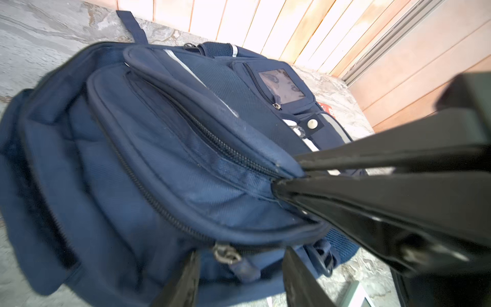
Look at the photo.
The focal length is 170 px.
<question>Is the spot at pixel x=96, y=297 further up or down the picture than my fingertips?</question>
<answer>Down</answer>
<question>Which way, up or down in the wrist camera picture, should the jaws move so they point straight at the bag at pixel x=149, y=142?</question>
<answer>Up</answer>
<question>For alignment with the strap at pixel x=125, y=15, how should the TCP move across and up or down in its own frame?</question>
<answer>0.212 m to the left, then 0.167 m up</answer>
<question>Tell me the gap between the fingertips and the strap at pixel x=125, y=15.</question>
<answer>0.436 m</answer>
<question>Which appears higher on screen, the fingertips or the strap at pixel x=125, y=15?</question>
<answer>The strap at pixel x=125, y=15</answer>
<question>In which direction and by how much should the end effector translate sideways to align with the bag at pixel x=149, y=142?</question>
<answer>0.054 m to the left</answer>
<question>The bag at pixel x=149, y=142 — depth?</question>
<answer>0.103 m</answer>
